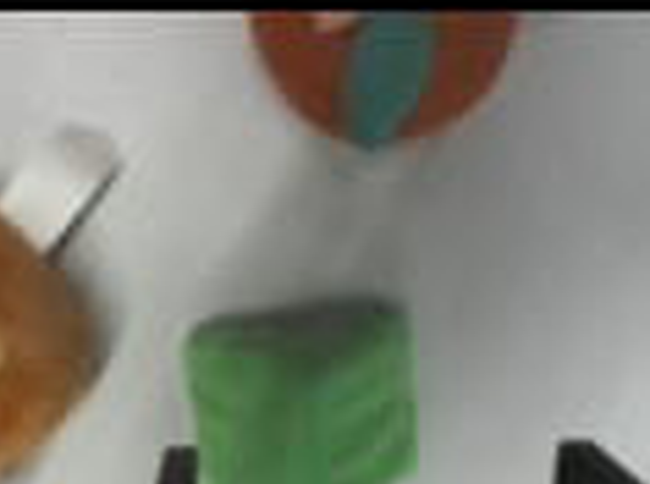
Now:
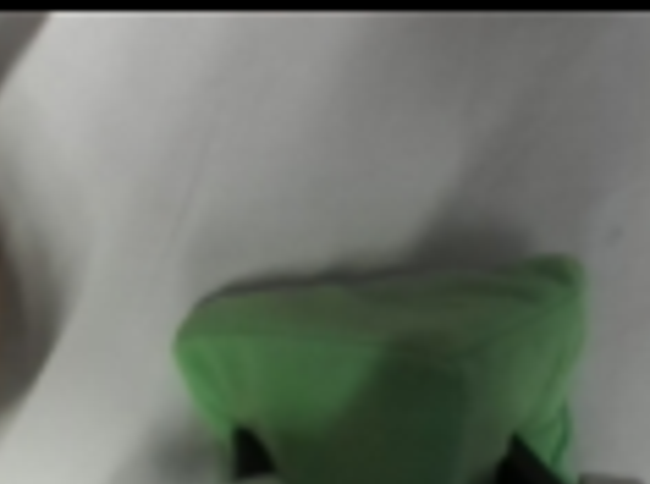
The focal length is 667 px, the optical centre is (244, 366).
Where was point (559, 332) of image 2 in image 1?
[380, 354]
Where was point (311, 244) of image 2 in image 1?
[254, 302]
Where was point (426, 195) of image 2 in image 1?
[317, 275]
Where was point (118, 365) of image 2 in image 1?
[148, 367]
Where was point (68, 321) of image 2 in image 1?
[121, 343]
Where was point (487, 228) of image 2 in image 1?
[352, 293]
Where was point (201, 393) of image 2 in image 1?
[192, 384]
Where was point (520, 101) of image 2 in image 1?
[367, 226]
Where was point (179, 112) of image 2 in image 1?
[181, 232]
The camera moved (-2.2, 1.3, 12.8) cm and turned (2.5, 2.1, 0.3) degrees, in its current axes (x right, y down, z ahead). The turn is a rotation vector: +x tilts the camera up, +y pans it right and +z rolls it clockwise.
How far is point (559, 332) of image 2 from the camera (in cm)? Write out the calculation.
In image 1: (380, 354)
Lens distortion: small
Corrected for the turn = (380, 354) rotated by (-2.5, -2.1, -0.3) degrees = (355, 382)
Disparity in x = 355 − 559 = -204 px
Pixels from centre = 355 − 244 = 111 px
Depth = (focal length × move right − pixels from centre × move ahead) ÷ disparity = (667 × (-2.2) − 111 × 12.8) ÷ (-204) = (-1467.4 − 1420.8) ÷ (-204) = -2888.2 ÷ (-204) = 14.2 cm
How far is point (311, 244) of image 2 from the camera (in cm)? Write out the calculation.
In image 1: (254, 302)
Lens distortion: small
Corrected for the turn = (254, 302) rotated by (-2.5, -2.1, -0.3) degrees = (229, 331)
Disparity in y = 331 − 244 = 87 px
Pixels from centre = 331 − 366 = -35 px
Depth = (focal length × move down − pixels from centre × move ahead) ÷ disparity = (667 × 1.3 − (-35) × 12.8) ÷ 87 = (867.1 − (-448)) ÷ 87 = 1315.1 ÷ 87 = 15.1 cm
